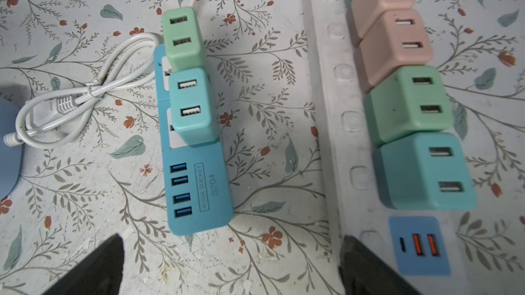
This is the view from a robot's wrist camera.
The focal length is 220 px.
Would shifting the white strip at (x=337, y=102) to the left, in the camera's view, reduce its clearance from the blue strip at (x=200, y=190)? yes
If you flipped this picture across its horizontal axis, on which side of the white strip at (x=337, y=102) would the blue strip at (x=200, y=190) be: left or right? left
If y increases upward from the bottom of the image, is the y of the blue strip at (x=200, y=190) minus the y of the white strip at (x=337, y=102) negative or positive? negative
